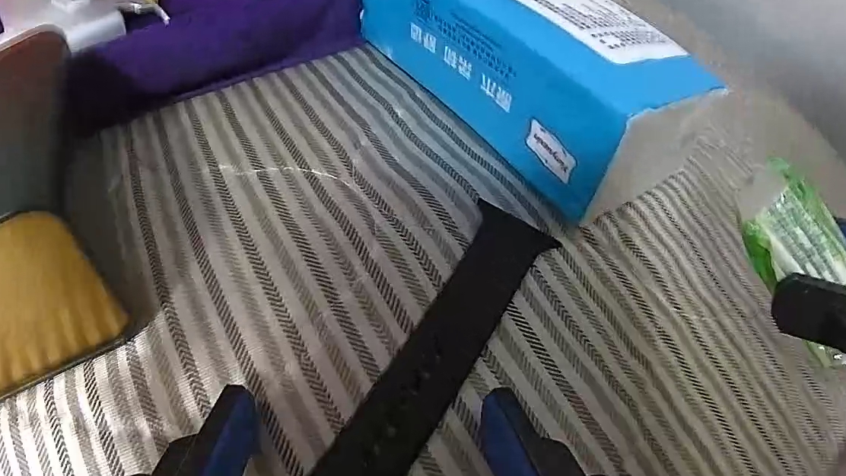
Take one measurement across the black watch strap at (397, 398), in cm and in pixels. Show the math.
Real span ≈ 2.2 cm
Edges: (374, 383), (439, 426)
Span in the image = √((439 − 374)² + (426 − 383)²) = 78 px
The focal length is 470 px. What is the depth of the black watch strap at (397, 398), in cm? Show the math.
Depth = focal length × real span ÷ span in the image = 470 × 2.2 ÷ 78 = 13.3 cm
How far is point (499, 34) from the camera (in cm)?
14.4
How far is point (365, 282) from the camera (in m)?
0.147
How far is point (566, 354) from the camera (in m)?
0.137
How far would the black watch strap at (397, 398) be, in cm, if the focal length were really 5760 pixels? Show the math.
Depth = focal length × real span ÷ span in the image = 5760 × 2.2 ÷ 78 = 162.5 cm
